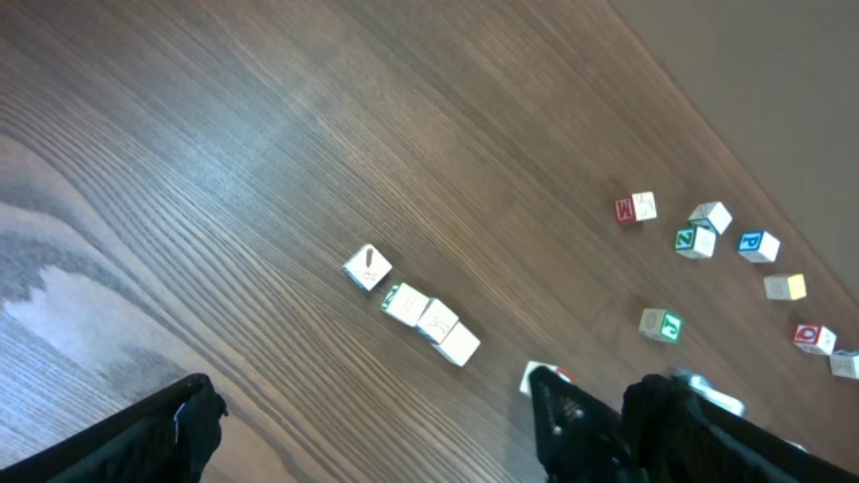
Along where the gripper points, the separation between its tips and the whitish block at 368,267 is 0.263 m.
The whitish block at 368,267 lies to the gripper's left.
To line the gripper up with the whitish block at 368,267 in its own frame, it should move 0.054 m to the left and 0.116 m down.
